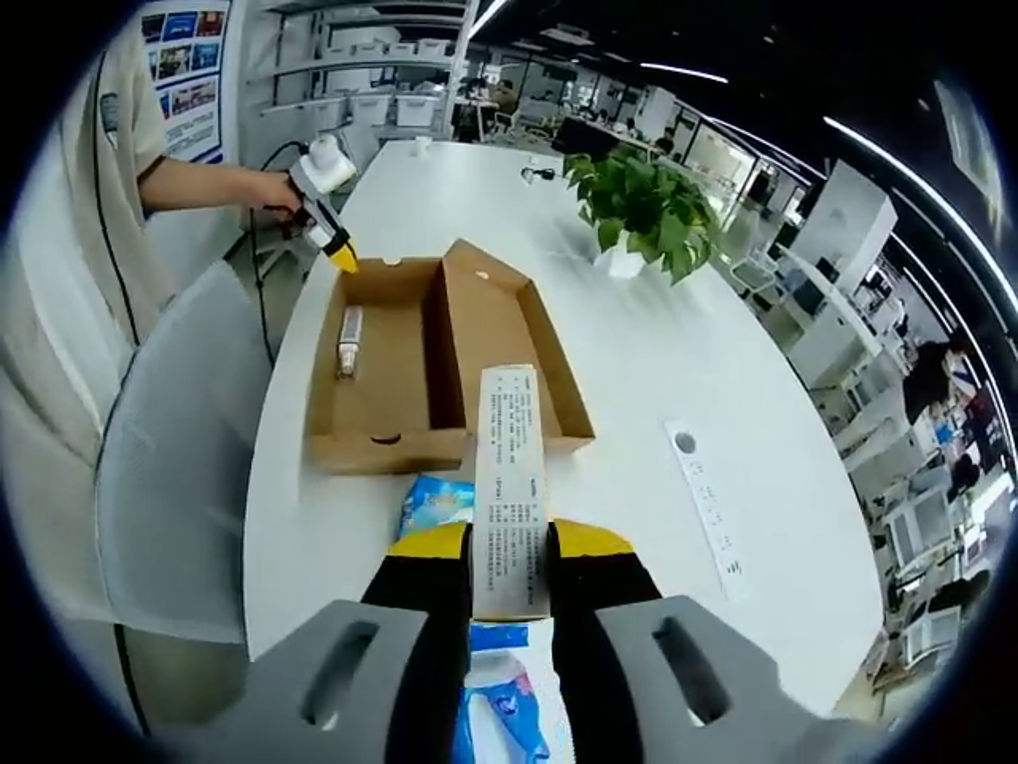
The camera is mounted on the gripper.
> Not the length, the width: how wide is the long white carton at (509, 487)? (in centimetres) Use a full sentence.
The span of the long white carton at (509, 487) from edge to edge is 2.6 cm.
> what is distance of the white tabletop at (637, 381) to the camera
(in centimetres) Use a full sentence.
The white tabletop at (637, 381) sits 52.4 cm from the camera.
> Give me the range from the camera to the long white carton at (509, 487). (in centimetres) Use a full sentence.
The long white carton at (509, 487) is at a depth of 12.1 cm.
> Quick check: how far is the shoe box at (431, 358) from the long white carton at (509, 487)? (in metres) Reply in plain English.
Straight-line distance, the shoe box at (431, 358) to the long white carton at (509, 487): 0.362 m.
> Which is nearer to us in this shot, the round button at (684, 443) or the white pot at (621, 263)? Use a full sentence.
Of the white pot at (621, 263) and the round button at (684, 443), the one nearer the lens is the round button.
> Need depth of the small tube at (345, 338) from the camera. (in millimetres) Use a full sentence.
The small tube at (345, 338) is at a depth of 412 mm.
